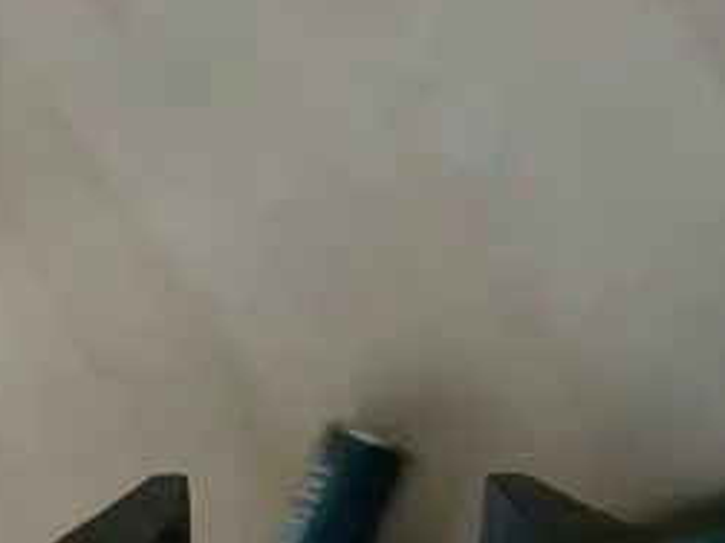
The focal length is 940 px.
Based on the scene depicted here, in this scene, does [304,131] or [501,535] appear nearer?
[501,535]

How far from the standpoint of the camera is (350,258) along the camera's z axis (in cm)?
16.7

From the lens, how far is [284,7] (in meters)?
0.17

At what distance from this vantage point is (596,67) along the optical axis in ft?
0.56

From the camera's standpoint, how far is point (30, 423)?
162mm

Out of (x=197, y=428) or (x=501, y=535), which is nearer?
(x=501, y=535)

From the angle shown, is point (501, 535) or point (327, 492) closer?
point (501, 535)

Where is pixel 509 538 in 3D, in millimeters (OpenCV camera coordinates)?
(15, 27, 95)

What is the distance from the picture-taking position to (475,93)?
16.8 cm

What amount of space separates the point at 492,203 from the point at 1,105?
0.09 meters

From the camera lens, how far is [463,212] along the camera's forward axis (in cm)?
16.8

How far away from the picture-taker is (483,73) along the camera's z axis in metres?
0.17

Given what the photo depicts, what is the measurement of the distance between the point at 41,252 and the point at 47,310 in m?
0.01

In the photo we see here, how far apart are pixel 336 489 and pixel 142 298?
0.157 ft

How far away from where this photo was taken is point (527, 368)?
16.8 cm

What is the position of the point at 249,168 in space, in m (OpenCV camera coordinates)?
(-0.020, -0.018, 0.166)

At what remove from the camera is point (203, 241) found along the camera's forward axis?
0.541ft

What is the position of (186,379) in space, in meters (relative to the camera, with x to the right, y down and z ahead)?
(-0.032, 0.019, 0.164)

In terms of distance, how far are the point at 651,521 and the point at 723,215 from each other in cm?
5.5

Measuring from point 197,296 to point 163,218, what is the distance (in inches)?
0.59
